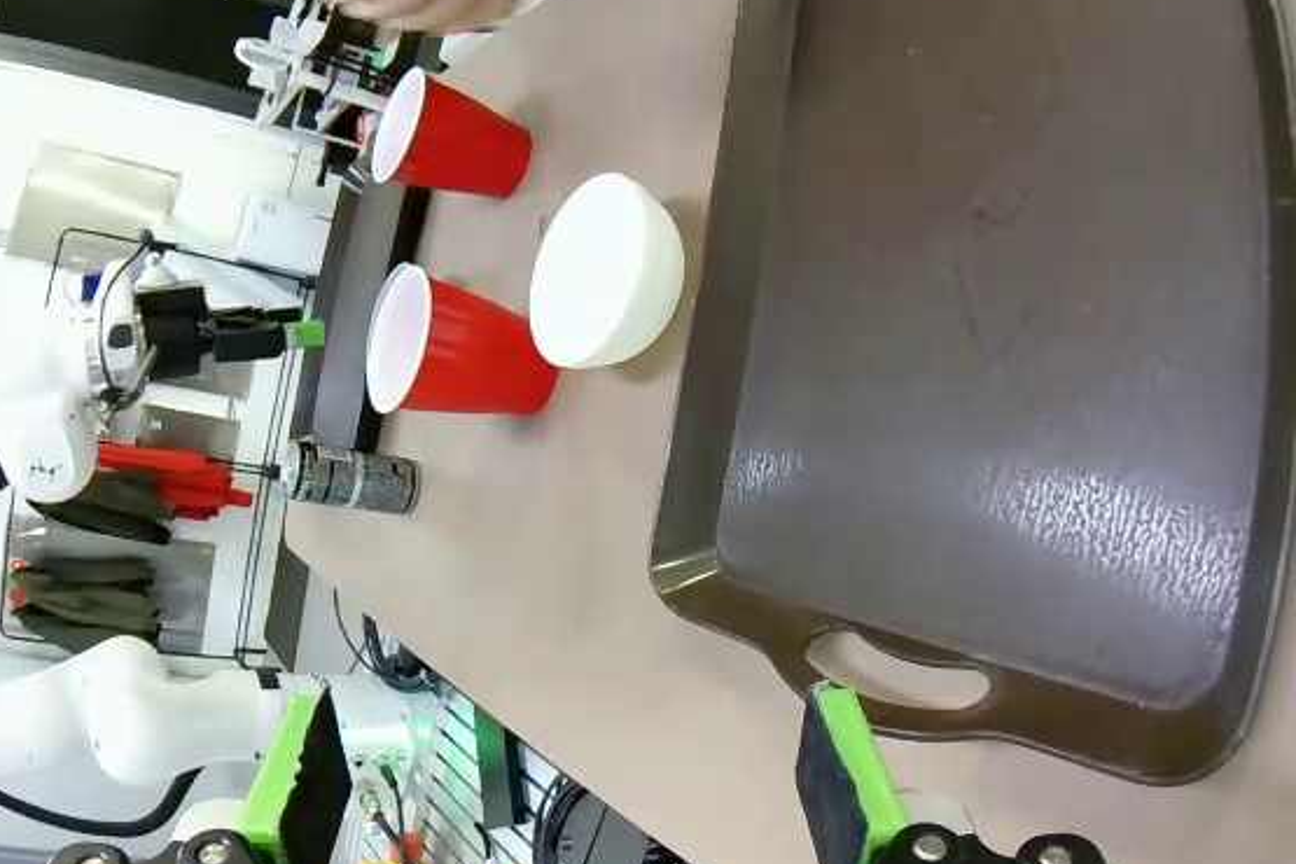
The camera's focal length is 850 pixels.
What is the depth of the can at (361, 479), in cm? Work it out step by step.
Physical size: about 12.0 cm
Edge pixels: (281, 468), (417, 488)
Apparent size = sqrt((417 - 281)^2 + (488 - 468)^2) = 137 px
Depth = focal length * physical size / apparent size = 850 * 12.0 / 137 = 74.5 cm
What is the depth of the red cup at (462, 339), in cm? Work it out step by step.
Physical size: about 7.7 cm
Edge pixels: (461, 411), (463, 289)
Apparent size = sqrt((463 - 461)^2 + (411 - 289)^2) = 122 px
Depth = focal length * physical size / apparent size = 850 * 7.7 / 122 = 53.6 cm
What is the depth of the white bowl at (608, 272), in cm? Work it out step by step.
Physical size: about 10.8 cm
Edge pixels: (607, 173), (607, 365)
Apparent size = 365 - 173 = 192 px
Depth = focal length * physical size / apparent size = 850 * 10.8 / 192 = 47.8 cm
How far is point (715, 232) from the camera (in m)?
0.405
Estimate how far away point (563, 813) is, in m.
0.702
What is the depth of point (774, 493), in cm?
37.9
